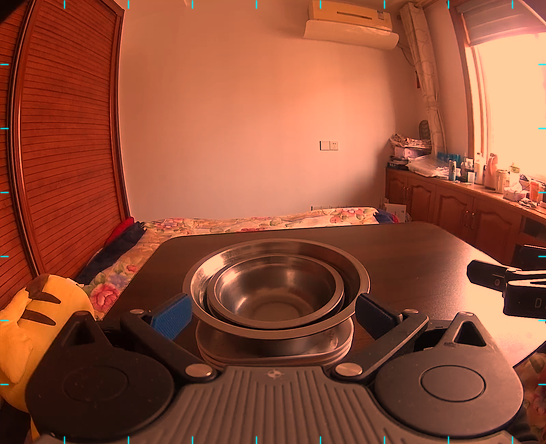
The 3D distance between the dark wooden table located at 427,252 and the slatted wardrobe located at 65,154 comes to 121 cm.
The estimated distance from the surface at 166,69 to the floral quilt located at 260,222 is 173 cm.
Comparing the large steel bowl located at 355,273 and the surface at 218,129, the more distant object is the surface at 218,129.
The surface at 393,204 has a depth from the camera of 213 cm.
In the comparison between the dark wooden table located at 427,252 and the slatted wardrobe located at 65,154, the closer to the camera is the dark wooden table.
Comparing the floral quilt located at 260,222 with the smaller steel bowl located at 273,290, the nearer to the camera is the smaller steel bowl.
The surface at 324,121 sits 210 cm from the camera.
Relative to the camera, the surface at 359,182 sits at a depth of 232 cm.
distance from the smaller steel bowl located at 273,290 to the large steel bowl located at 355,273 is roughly 10 cm
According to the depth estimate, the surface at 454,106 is 155 cm from the camera.
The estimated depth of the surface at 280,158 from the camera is 219 cm.
